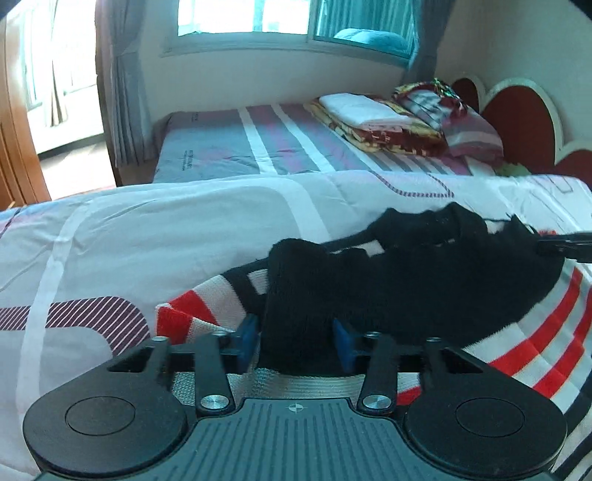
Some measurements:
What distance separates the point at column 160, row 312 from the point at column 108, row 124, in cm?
153.5cm
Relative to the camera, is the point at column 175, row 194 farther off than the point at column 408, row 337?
yes
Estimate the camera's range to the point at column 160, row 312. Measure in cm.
14.8cm
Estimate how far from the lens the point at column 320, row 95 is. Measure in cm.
153.9cm
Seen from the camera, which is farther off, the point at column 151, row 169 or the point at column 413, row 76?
the point at column 413, row 76
